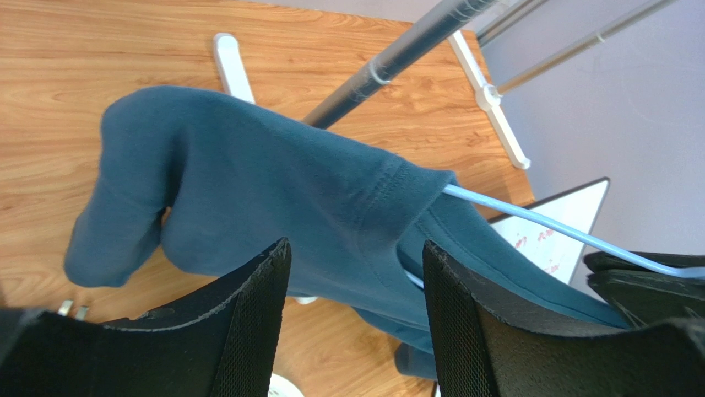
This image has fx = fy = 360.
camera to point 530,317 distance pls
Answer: Somewhere near 73 millimeters.
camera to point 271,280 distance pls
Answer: Somewhere near 116 millimeters.
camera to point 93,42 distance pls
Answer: Somewhere near 411 millimeters.
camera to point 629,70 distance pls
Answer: Somewhere near 699 millimeters.
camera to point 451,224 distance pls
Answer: Somewhere near 173 millimeters.
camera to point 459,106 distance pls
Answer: Somewhere near 778 millimeters.
